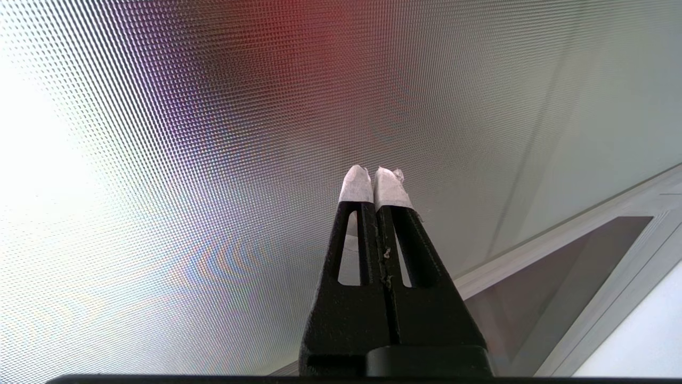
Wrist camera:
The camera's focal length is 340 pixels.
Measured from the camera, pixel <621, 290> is 19.2 inches away.
